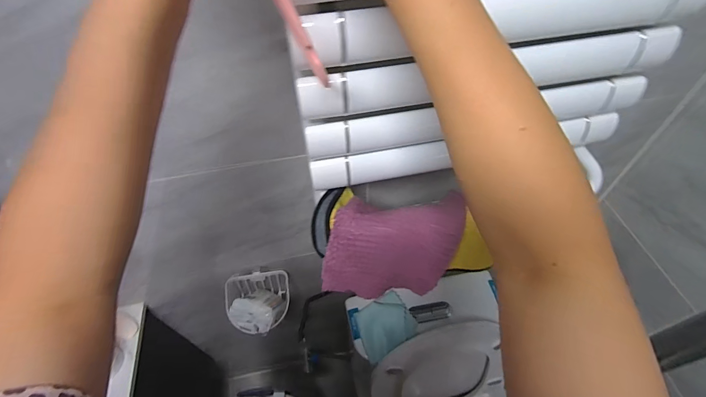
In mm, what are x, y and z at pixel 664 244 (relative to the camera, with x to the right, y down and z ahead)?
(663, 98, 747)

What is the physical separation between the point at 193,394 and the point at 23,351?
1164mm

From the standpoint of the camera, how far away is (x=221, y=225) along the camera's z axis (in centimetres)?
67.0

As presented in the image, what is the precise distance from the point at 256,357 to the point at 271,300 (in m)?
0.653

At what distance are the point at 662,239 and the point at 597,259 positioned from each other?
0.731 m

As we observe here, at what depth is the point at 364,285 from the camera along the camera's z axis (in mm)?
493

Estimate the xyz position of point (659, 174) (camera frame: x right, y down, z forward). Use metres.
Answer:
(0.640, -0.051, 0.731)

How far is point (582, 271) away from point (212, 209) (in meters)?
0.576

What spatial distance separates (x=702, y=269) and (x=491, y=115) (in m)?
0.781

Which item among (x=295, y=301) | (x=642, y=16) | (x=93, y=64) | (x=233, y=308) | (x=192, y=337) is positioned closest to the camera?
(x=93, y=64)

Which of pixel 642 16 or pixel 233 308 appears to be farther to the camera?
pixel 233 308

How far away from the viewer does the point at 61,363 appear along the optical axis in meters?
0.225

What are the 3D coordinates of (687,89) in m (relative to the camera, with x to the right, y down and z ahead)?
(0.604, -0.197, 0.633)

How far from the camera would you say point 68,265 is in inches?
8.73

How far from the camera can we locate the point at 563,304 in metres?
0.216

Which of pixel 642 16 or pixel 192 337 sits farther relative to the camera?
pixel 192 337

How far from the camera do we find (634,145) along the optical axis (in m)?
0.722

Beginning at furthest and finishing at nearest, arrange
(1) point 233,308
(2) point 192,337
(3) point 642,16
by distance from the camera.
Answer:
(2) point 192,337 > (1) point 233,308 > (3) point 642,16

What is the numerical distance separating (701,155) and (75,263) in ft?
3.091

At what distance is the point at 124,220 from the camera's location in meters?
0.243

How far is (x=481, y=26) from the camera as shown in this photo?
20.2cm

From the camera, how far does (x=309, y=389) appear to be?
1333mm

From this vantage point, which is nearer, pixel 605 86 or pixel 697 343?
pixel 605 86
